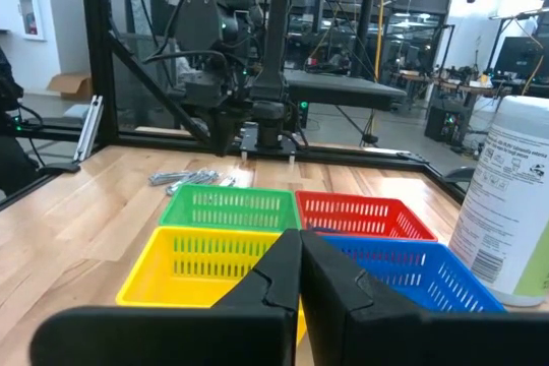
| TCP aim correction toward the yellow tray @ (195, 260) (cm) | 9.1 left / 13.8 down |
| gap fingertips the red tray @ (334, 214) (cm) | 35.8 |
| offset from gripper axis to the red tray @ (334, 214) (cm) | 7.5 right / 14.2 down |
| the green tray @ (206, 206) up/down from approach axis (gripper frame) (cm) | 12.8 down |
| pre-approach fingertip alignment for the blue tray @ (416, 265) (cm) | 14.6 right / 15.2 down |
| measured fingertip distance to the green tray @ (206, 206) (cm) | 35.1 |
